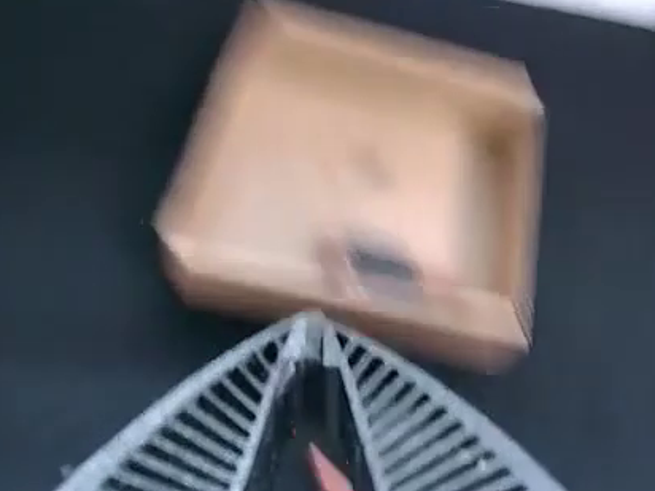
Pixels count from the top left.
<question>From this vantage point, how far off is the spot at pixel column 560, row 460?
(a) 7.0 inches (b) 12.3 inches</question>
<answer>b</answer>
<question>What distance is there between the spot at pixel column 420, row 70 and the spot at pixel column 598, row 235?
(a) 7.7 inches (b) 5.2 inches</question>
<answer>b</answer>
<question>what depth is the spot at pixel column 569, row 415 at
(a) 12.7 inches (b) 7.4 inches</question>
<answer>a</answer>
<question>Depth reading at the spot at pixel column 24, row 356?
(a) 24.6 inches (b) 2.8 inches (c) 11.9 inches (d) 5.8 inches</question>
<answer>c</answer>
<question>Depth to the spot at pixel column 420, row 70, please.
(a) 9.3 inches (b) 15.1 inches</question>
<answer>b</answer>
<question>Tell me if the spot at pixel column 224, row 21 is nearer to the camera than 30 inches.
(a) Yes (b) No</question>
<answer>a</answer>
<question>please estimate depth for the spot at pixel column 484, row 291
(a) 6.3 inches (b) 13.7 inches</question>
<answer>b</answer>
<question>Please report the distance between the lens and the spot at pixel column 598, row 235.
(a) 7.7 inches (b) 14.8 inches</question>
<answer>b</answer>
